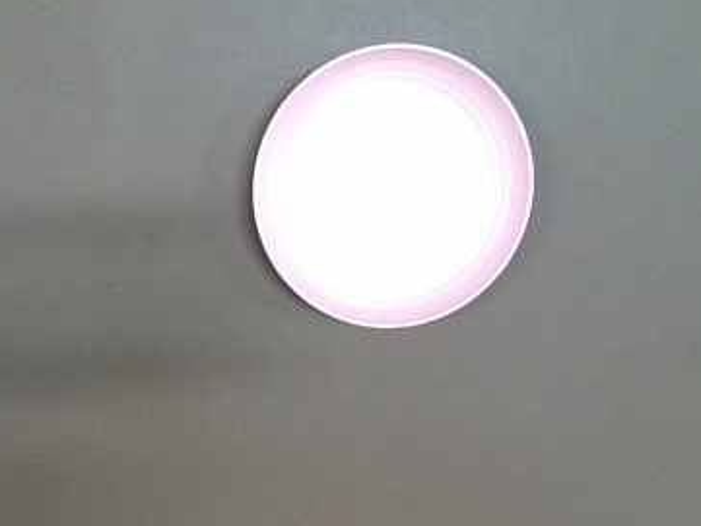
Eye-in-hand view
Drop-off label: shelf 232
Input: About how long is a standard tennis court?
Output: A standard tennis court is about 23.8 metres long.
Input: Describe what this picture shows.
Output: A round, pale pink dish with a bright white centre sits alone on a plain grey surface.
Input: Now find how far the point at (294, 379) is from the pink plate near (395, 185). (in cm) Leave out the unit.
Output: 16.7
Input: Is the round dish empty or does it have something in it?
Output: It looks empty.
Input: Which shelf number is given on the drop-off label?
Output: Shelf 232
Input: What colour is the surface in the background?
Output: The surface is grey.
